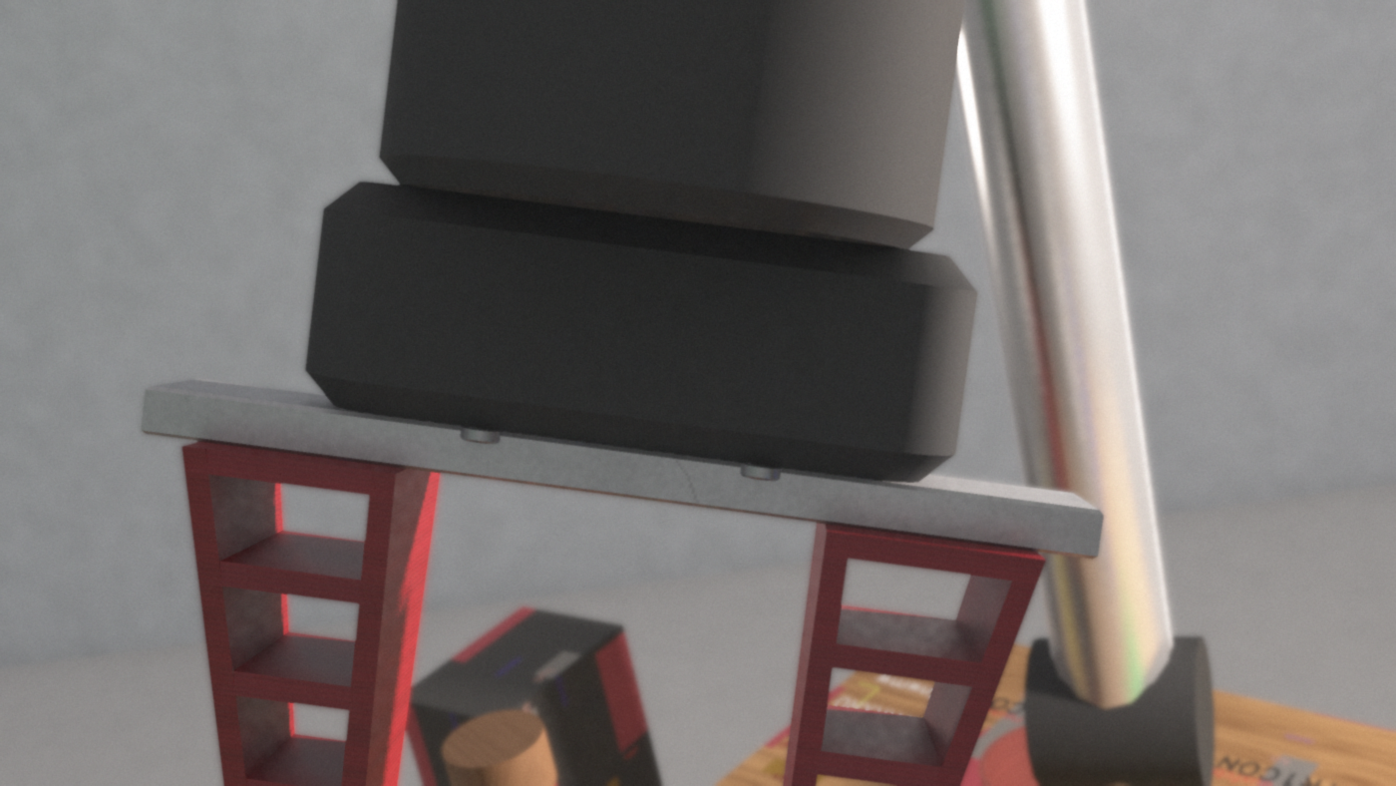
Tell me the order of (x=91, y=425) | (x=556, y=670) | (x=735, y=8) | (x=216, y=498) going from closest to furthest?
1. (x=735, y=8)
2. (x=216, y=498)
3. (x=556, y=670)
4. (x=91, y=425)

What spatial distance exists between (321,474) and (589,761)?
2.106ft

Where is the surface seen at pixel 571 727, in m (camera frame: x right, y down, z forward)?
(-0.058, 0.154, 0.819)

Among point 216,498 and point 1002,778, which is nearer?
point 216,498

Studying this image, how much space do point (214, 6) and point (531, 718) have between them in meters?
2.547

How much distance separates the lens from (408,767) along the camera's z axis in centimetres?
272.5

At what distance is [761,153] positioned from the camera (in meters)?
0.188

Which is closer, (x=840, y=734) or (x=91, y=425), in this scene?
(x=840, y=734)

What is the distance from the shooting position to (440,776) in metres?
0.825

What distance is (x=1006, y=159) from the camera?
1.879 feet

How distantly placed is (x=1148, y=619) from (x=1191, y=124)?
2.244 m

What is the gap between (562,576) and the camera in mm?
3167

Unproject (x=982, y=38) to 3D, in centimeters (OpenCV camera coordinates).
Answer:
(8.9, -11.1, 55.8)

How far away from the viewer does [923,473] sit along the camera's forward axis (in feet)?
0.706

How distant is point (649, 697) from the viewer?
2.773 meters

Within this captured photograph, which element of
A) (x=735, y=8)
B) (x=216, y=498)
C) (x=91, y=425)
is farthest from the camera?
(x=91, y=425)

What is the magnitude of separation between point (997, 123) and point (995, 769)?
1.302ft

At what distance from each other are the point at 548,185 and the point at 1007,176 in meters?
0.405

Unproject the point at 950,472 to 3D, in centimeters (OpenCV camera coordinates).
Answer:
(42.8, 13.4, 300.7)

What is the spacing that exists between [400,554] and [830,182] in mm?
71

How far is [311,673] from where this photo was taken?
0.713ft

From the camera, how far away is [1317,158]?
2743 millimetres

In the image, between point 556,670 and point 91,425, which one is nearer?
point 556,670
